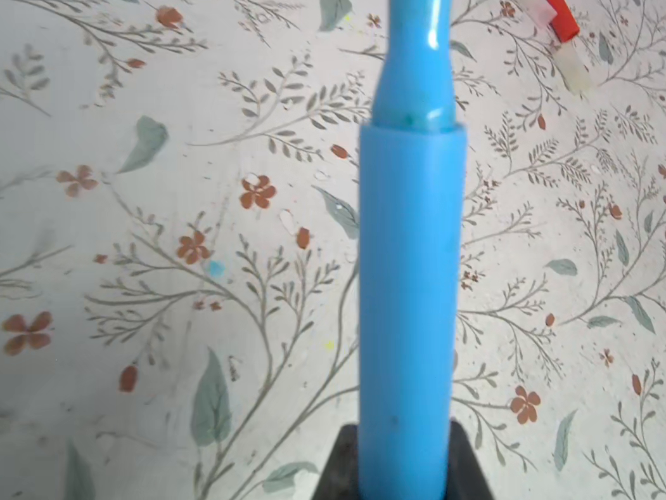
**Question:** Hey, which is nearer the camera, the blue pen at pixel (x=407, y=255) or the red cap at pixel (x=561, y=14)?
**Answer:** The blue pen sits closer.

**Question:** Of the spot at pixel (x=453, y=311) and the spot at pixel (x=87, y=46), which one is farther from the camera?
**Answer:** The farther one is the spot at pixel (x=87, y=46).

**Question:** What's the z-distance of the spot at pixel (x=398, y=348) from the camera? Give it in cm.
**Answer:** Roughly 6 cm.

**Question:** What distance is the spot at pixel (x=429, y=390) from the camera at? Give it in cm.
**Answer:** I'd estimate 7 cm.

